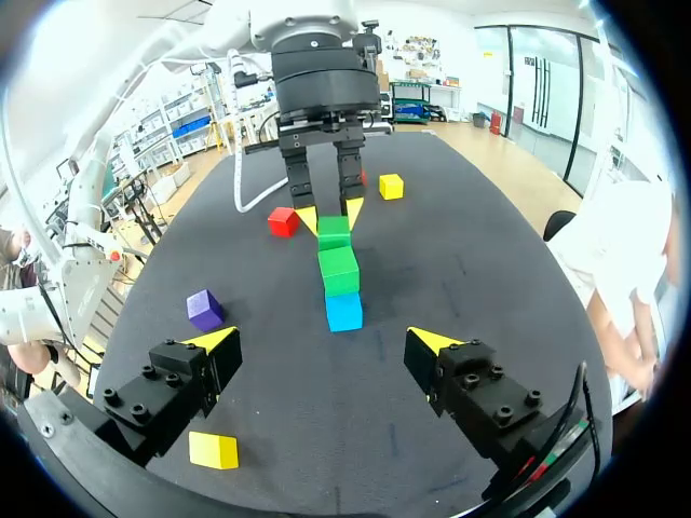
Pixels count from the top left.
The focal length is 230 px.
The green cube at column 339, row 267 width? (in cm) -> About 2.8 centimetres
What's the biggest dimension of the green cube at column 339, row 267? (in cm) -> About 4.0 centimetres
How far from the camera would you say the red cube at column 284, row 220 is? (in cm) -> About 29.4 centimetres
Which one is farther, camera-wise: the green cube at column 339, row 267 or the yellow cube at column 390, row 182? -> The yellow cube
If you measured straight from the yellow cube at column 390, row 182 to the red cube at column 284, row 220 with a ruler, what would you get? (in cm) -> About 17.1 centimetres
